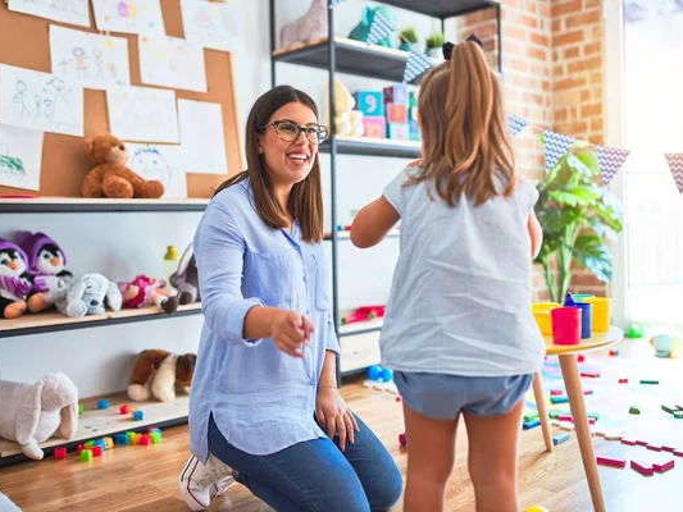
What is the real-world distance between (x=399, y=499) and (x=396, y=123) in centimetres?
215

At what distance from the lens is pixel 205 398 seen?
1.70 m

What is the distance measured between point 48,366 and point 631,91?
356 centimetres

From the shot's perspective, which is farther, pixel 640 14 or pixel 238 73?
pixel 640 14

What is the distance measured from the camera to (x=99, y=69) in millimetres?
2972

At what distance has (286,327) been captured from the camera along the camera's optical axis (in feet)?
3.98

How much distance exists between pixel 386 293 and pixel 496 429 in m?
2.83

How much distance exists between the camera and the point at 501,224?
130cm

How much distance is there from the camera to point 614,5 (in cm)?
462

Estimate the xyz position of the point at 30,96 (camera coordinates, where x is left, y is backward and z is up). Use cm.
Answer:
(111, -280, 57)

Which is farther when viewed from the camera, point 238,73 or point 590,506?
point 238,73

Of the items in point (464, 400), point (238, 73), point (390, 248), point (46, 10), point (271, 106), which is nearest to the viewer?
point (464, 400)

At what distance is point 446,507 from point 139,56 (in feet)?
6.92

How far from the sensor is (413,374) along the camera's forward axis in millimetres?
1294

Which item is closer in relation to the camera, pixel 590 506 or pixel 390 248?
pixel 590 506

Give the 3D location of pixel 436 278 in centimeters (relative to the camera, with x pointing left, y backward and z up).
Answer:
(-16, -128, -4)

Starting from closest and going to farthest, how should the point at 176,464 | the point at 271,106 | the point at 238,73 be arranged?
the point at 271,106, the point at 176,464, the point at 238,73

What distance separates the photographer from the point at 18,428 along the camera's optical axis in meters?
2.42

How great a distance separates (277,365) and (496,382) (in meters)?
0.59

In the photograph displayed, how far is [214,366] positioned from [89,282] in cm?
114

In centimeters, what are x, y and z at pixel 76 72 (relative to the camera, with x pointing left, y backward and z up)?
(99, -291, 69)

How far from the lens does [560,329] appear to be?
175 centimetres

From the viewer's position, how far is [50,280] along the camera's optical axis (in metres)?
2.72
